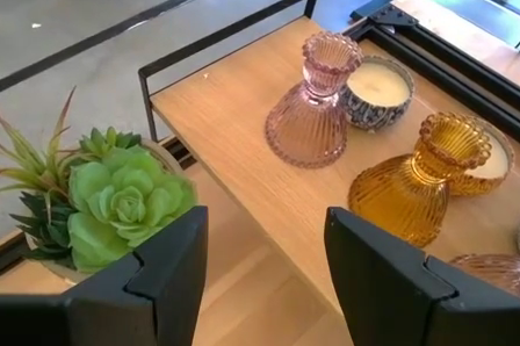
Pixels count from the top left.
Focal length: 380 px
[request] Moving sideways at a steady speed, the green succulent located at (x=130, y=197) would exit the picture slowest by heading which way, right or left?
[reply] right
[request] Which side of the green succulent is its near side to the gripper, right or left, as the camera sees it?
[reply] right
